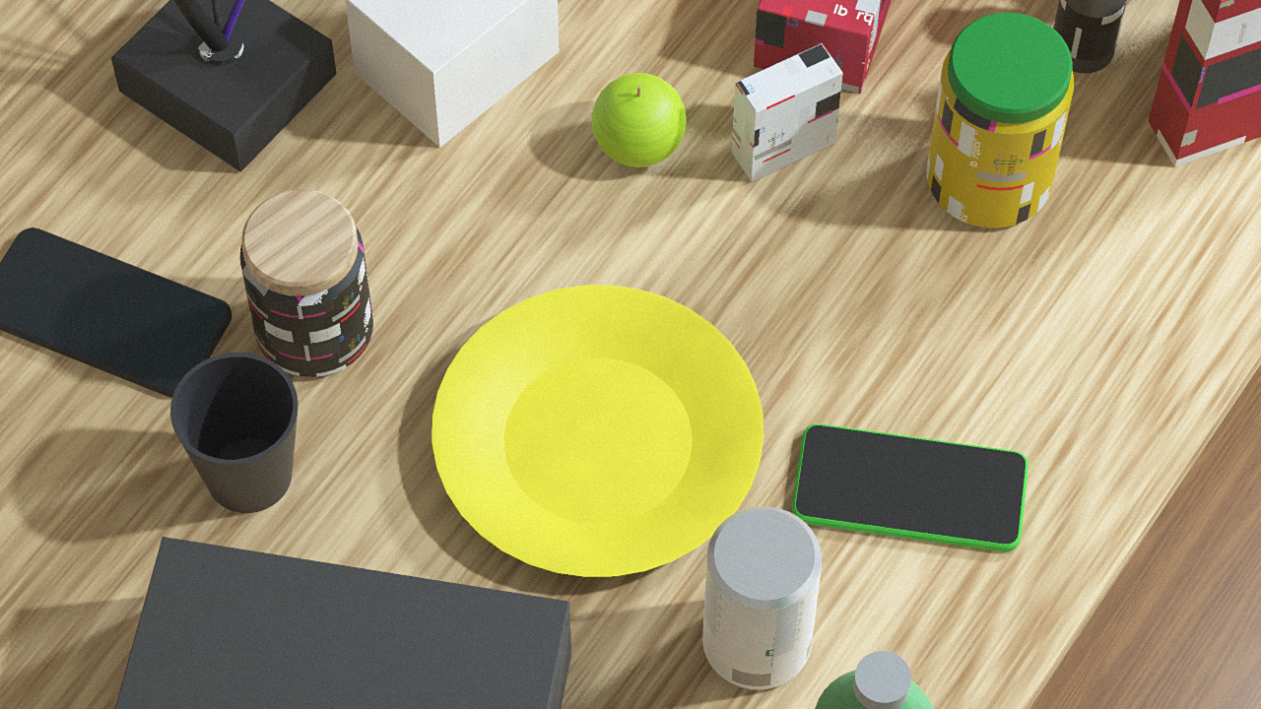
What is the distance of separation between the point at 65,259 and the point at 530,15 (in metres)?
0.342

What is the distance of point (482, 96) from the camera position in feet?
6.852

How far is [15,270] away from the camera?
2.035 metres

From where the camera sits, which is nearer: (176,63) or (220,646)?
(220,646)

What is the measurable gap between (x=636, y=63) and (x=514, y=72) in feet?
0.282

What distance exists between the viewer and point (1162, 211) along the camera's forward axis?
81.47 inches

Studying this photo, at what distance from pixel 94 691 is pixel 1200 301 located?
2.441 ft

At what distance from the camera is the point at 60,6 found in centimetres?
214.9

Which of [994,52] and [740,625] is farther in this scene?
[994,52]

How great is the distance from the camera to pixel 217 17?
6.753ft

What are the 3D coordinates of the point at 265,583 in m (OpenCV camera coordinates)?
(-0.214, 0.134, 1.846)

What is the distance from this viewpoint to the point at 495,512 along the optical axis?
1942 mm

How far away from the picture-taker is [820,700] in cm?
173.3

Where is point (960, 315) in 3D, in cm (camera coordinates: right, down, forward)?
(21.2, -2.5, 202.9)

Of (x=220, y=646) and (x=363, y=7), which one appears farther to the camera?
(x=363, y=7)

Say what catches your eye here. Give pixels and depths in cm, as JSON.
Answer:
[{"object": "jar", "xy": [1000, 120], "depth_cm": 195.4}, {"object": "phone", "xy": [910, 487], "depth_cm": 195.8}]

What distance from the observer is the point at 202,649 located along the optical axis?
1.825 metres

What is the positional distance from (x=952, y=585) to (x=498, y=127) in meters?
0.442
